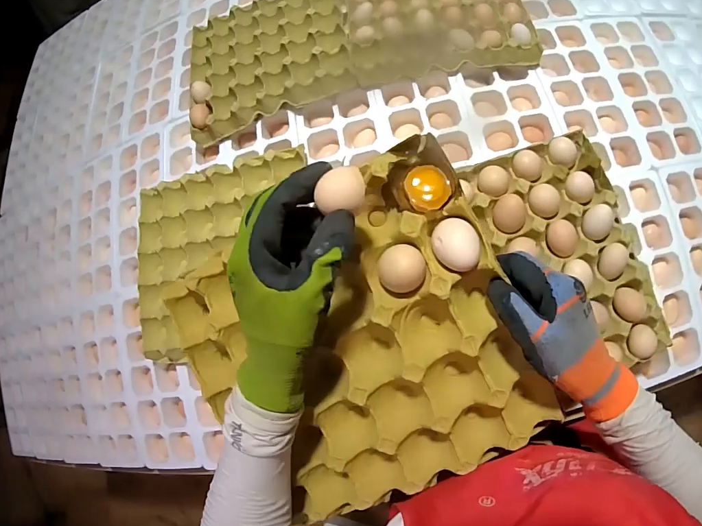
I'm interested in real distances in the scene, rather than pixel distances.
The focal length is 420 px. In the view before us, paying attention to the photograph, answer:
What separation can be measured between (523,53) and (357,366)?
52.1 centimetres

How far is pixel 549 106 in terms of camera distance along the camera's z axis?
21.40 inches

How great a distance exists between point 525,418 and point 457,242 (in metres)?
0.168

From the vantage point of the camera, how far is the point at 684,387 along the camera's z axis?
1251mm

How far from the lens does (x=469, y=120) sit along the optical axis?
566 millimetres

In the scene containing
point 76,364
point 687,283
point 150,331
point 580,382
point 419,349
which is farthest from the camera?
point 76,364

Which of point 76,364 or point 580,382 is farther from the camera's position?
point 76,364

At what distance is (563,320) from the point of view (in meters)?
0.272

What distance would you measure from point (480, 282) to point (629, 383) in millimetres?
151

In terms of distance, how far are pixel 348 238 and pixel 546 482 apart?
0.224 m

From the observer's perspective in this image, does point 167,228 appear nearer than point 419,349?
No

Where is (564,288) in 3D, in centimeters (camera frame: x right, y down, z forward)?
(15.4, 1.9, 27.6)

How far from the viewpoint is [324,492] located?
0.361 meters

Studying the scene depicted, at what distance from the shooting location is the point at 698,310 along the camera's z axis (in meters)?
0.442

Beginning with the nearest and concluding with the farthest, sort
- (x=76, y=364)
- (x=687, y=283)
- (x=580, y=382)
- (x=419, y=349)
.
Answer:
(x=580, y=382), (x=419, y=349), (x=687, y=283), (x=76, y=364)

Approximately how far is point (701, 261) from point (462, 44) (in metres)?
0.501

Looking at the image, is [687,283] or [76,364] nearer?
[687,283]

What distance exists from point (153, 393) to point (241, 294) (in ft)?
1.527

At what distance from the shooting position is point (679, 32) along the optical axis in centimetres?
52.0

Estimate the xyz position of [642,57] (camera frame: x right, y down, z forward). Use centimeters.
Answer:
(50.5, -37.1, 54.7)

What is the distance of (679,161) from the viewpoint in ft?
1.586

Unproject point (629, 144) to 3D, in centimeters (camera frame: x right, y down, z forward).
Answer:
(43.0, -18.9, 53.5)

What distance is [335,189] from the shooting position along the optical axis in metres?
0.275
